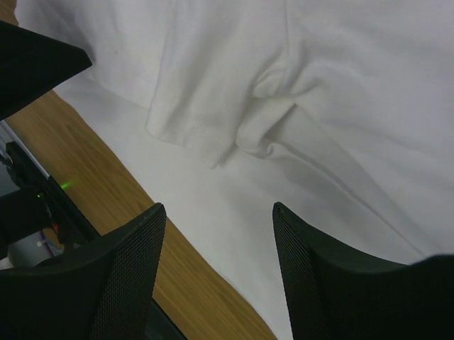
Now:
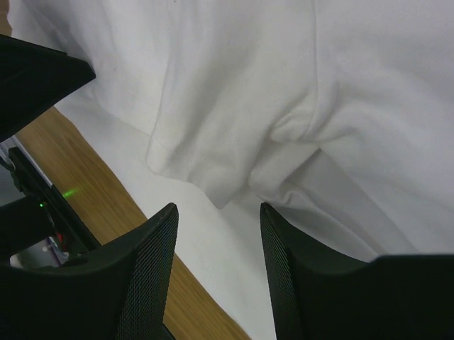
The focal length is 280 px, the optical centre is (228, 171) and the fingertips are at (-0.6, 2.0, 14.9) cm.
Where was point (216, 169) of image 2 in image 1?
[208, 131]
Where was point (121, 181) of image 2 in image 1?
[120, 159]
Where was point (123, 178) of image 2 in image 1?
[122, 155]
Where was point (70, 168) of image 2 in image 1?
[68, 155]
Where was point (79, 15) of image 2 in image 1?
[83, 5]
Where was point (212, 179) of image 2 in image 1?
[204, 141]
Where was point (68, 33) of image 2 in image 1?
[72, 22]
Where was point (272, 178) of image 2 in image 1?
[255, 131]
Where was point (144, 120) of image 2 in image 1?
[143, 95]
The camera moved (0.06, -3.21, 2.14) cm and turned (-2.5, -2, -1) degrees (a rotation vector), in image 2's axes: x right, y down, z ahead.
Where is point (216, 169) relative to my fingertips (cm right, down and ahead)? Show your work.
Match in image 1: (208, 131)
Lens distortion: small
Without the rotation = (208, 131) rotated by (2.5, 2, 1) degrees = (219, 118)
Shift in y = 118 - 169 = -51 px
Pixels from centre = 118 - 171 = -53 px
Depth = (focal length · move down - pixels from centre · move ahead) / shift = (280 · (-3.21) - (-53) · 2.14) / (-51) = (-898.8 - (-113.42)) / (-51) = -785.38 / (-51) = 15.4 cm
Right of the camera = (x - centre x) · depth / focal length = (216 - 228) · 15.4 / 280 = -0.7 cm
Down from the camera = (y - centre y) · depth / focal length = (169 - 171) · 15.4 / 280 = -0.1 cm
Offset = (right, down, depth) - fingertips = (-0.7, -0.1, 15.4) - (-0.6, 2.0, 14.9) = (-0.1, -2.1, 0.5) cm
Would the fingertips close on that exact spot? no
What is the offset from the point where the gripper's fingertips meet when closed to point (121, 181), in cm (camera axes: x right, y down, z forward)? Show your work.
Match in image 1: (120, 159)
Lens distortion: small
Without the rotation = (120, 159) rotated by (2.5, 2, 1) degrees = (131, 145)
Shift in y = 145 - 181 = -36 px
Pixels from centre = 145 - 171 = -26 px
Depth = (focal length · move down - pixels from centre · move ahead) / shift = (280 · (-3.21) - (-26) · 2.14) / (-36) = (-898.8 - (-55.64)) / (-36) = -843.16 / (-36) = 23.4 cm
Right of the camera = (x - centre x) · depth / focal length = (121 - 228) · 23.4 / 280 = -8.9 cm
Down from the camera = (y - centre y) · depth / focal length = (181 - 171) · 23.4 / 280 = 0.8 cm
Offset = (right, down, depth) - fingertips = (-8.9, 0.8, 23.4) - (-0.6, 2.0, 14.9) = (-8.3, -1.2, 8.5) cm
Would the fingertips close on that exact spot? no
